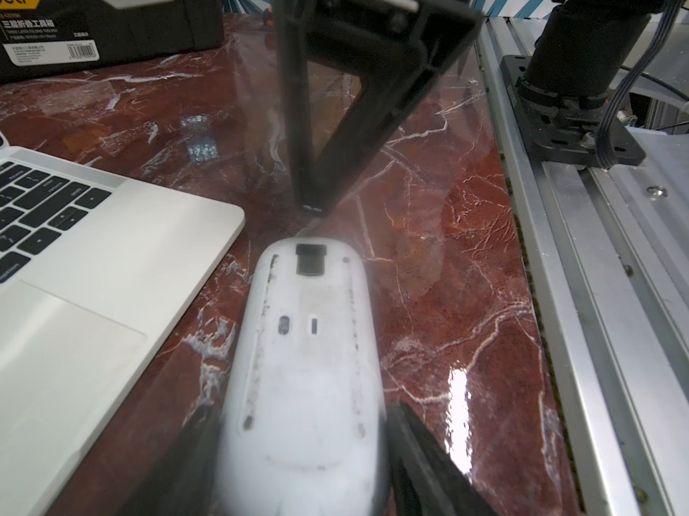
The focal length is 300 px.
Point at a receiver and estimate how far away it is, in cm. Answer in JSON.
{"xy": [311, 259], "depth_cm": 14.0}
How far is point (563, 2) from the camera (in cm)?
24.1
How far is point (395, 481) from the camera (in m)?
0.09
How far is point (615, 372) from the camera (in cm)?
12.7
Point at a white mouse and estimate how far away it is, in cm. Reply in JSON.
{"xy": [299, 374], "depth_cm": 9.9}
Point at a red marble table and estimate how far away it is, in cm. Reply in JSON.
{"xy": [454, 278], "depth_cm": 16.0}
